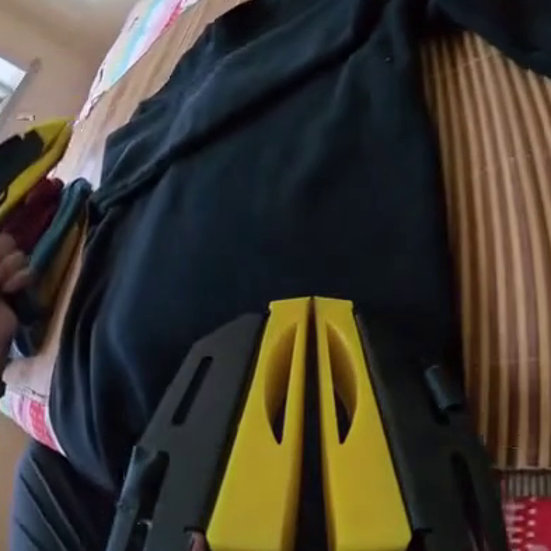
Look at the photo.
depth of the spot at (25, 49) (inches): 62
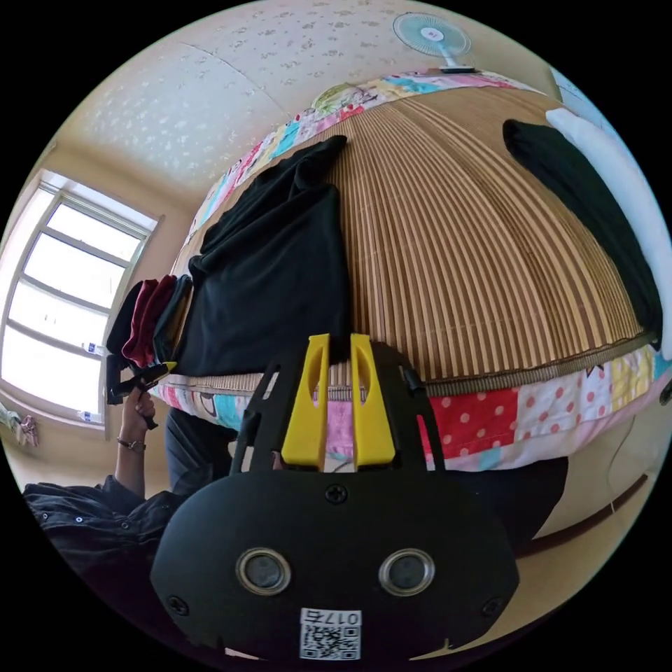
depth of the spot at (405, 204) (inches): 7
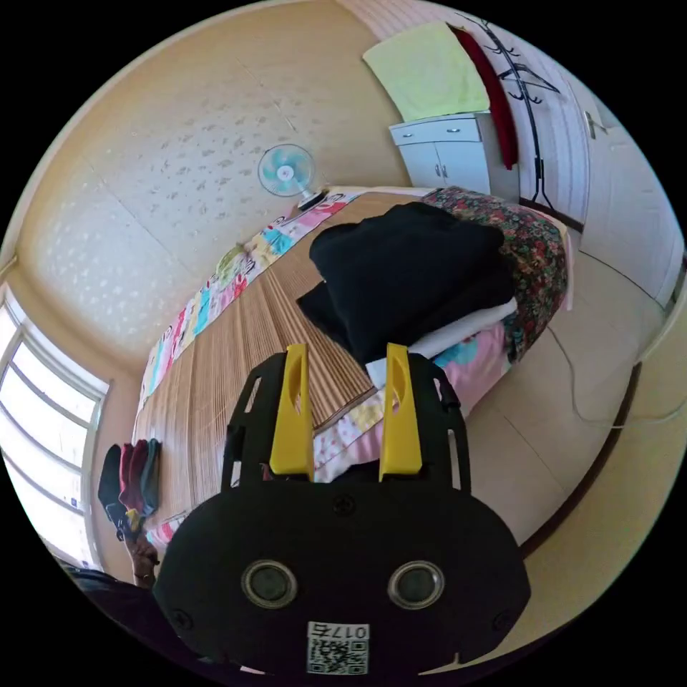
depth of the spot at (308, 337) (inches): 20
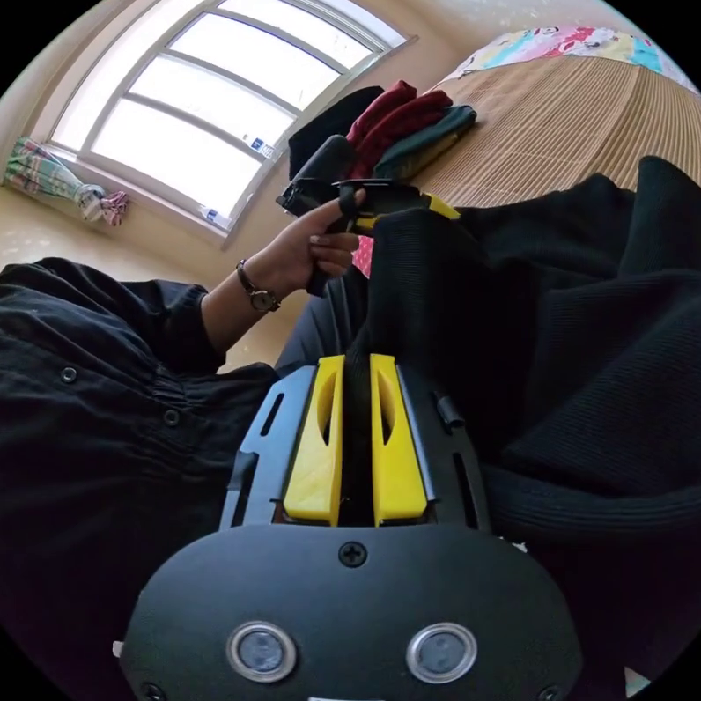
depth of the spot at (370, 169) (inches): 19
